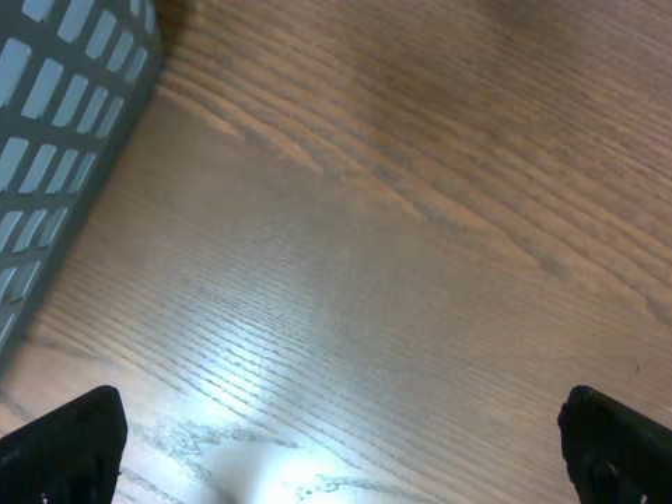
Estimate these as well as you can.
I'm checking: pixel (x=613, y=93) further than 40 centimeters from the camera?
No

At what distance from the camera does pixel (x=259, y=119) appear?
Approx. 31.2 centimeters

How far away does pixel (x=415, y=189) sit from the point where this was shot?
Approx. 31.2 centimeters

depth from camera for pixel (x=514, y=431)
Approx. 31.8 centimeters

